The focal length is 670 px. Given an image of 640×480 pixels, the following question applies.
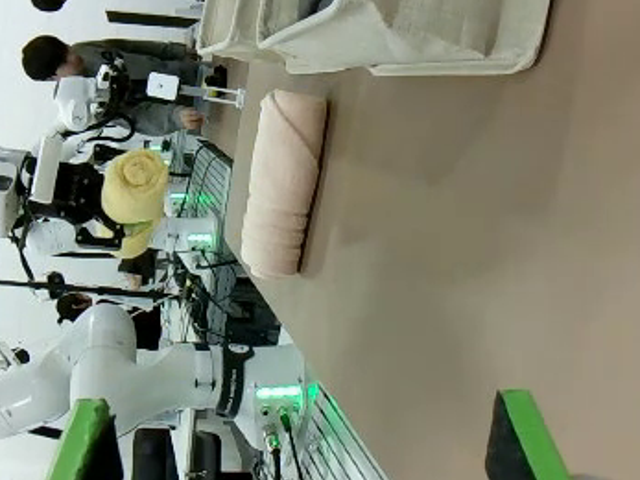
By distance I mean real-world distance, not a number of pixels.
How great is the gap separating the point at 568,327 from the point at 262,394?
2.747 ft

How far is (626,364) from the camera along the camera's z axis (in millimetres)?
294

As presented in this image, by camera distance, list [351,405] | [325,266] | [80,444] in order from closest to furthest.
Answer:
[80,444] < [351,405] < [325,266]

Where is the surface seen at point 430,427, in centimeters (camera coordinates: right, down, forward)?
(7.9, 13.3, 45.7)

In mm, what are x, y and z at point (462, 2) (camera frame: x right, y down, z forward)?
(85, -142, 376)

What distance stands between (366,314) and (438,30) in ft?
0.957

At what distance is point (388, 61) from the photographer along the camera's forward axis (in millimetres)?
455

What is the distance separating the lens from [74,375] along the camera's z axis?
39.95 inches

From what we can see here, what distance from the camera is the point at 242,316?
232.1 cm

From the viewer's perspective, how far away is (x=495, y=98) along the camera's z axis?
42.8 centimetres

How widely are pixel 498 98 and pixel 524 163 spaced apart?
0.057m

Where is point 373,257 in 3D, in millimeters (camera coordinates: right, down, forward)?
(47, 15, 589)

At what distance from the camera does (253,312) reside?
2.335 m

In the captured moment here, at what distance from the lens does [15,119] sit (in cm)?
455.8

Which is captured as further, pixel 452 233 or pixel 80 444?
pixel 452 233

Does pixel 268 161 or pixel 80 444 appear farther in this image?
pixel 268 161

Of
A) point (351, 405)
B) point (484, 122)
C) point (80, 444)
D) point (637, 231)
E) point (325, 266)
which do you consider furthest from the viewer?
point (325, 266)

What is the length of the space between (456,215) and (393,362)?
0.447 feet

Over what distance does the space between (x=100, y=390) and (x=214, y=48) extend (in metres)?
0.571

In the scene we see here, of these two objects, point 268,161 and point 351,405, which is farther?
point 268,161

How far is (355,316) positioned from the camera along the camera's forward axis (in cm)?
61.0

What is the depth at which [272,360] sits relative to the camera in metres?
1.156

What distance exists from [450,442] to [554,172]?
7.61 inches
